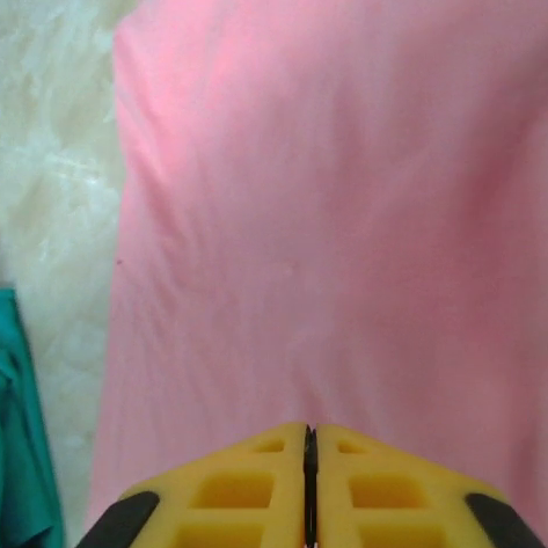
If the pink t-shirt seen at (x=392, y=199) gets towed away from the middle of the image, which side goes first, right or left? right
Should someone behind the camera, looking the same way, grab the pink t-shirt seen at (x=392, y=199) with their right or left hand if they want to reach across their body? left
